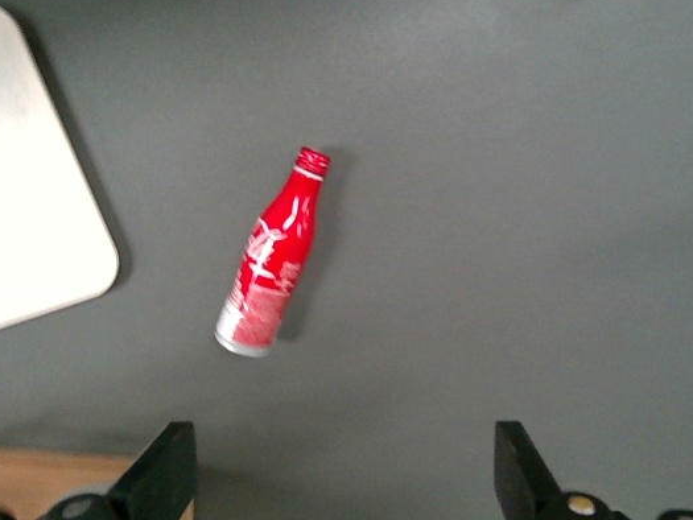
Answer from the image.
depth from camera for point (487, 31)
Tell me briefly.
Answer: In this image, the depth of point (487, 31) is roughly 43.4 cm.
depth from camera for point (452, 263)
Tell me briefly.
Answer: In this image, the depth of point (452, 263) is roughly 47.5 cm.
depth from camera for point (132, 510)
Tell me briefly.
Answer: In this image, the depth of point (132, 510) is roughly 10.8 cm.
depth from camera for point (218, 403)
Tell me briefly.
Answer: In this image, the depth of point (218, 403) is roughly 51.1 cm.
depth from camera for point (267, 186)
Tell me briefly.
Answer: In this image, the depth of point (267, 186) is roughly 46.7 cm.
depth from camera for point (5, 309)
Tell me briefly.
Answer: In this image, the depth of point (5, 309) is roughly 49.8 cm.
